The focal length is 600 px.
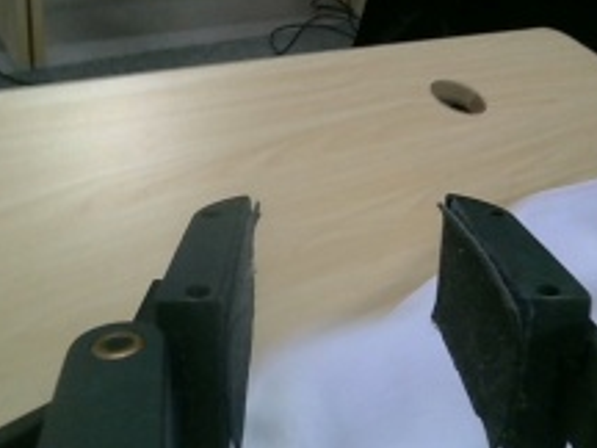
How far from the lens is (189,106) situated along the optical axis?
0.402 metres

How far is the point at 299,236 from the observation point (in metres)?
0.340

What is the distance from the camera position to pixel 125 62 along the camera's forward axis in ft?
5.260

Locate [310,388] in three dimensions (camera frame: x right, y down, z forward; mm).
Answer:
(5, 74, 274)

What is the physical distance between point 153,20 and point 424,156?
156.2 centimetres

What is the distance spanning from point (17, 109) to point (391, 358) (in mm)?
262

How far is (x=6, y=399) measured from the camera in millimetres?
237

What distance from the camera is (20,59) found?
1440 mm

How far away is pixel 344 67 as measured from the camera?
1.604ft

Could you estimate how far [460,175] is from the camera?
0.421 m

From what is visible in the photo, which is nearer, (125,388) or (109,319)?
(125,388)

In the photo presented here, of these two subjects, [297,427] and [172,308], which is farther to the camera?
[297,427]

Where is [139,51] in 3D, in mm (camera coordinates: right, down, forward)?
(-445, -483, 1658)

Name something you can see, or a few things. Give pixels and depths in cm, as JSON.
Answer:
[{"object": "cloth", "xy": [391, 410], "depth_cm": 27.6}]

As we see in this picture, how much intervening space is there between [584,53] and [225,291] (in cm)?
66.8

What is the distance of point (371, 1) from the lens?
150.7 centimetres

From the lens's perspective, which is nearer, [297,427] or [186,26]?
[297,427]

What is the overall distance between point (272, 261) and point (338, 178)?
3.55 inches
